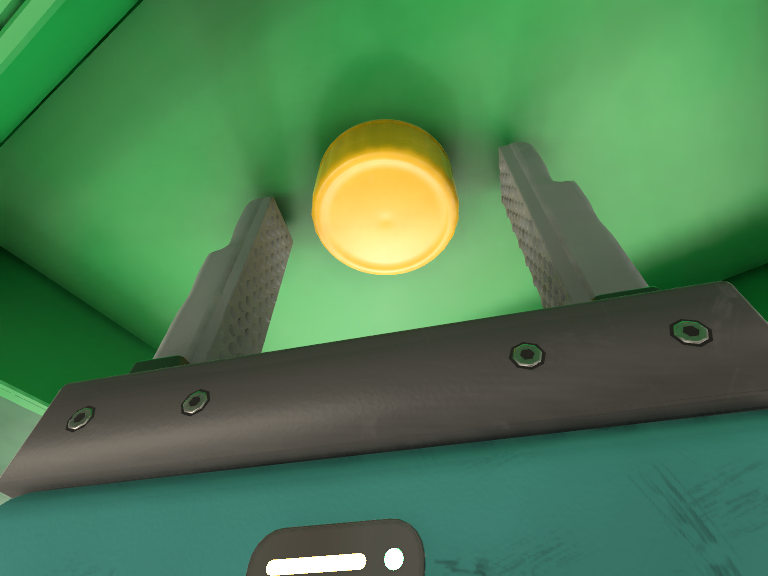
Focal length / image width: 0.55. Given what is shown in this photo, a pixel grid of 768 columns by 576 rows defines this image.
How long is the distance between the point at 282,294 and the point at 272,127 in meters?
0.072

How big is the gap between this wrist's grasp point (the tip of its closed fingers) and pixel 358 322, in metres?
0.068

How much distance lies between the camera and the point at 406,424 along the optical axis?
5.6 centimetres

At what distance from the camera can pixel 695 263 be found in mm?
174

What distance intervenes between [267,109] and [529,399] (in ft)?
0.394

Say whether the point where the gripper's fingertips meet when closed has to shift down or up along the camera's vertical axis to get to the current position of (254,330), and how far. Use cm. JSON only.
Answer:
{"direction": "down", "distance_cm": 4.3}

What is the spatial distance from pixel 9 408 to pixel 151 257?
16.7cm

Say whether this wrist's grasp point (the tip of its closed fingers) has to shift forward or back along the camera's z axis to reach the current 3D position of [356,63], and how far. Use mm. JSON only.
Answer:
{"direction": "back", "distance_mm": 23}

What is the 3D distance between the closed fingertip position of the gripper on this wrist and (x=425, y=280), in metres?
0.045

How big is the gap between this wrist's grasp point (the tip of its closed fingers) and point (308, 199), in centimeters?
2.9

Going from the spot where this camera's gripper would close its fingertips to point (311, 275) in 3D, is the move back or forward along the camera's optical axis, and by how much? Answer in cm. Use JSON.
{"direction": "forward", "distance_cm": 3.0}

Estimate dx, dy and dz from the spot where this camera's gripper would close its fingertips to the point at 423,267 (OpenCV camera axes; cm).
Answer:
(1.5, 2.3, 2.7)

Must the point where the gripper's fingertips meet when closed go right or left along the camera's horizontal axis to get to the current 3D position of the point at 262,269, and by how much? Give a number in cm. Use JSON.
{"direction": "left", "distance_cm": 3.8}

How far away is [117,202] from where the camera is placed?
15.7cm

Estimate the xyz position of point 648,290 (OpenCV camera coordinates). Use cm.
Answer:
(4.7, 0.0, 7.7)

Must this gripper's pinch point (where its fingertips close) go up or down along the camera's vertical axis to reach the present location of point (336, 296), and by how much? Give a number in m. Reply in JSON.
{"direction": "down", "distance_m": 0.035}

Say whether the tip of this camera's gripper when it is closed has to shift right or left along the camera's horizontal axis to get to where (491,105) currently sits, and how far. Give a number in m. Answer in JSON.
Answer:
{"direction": "right", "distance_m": 0.032}

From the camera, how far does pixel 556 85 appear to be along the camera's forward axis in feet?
0.427

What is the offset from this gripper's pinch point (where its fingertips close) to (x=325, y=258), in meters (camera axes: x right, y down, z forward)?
(-0.025, 0.019, 0.024)

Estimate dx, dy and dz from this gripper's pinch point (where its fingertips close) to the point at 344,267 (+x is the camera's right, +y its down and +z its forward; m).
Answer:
(-0.017, 0.023, 0.027)
